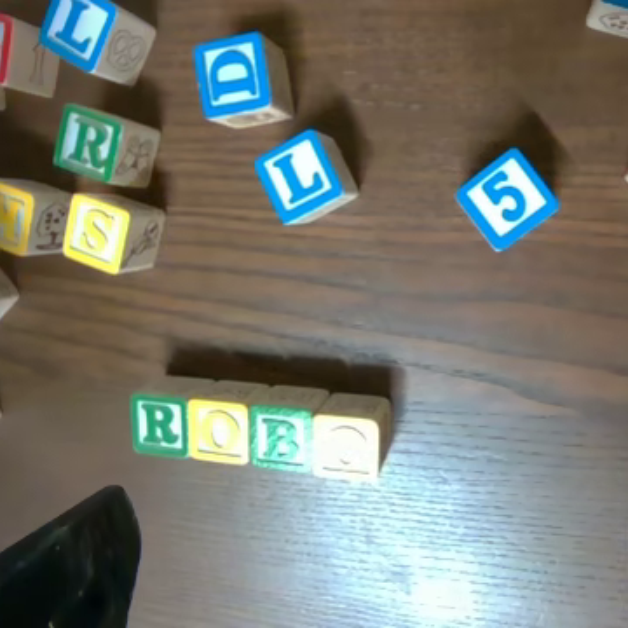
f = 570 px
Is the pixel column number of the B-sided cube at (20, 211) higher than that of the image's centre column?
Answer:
no
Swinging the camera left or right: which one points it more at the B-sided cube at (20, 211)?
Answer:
left
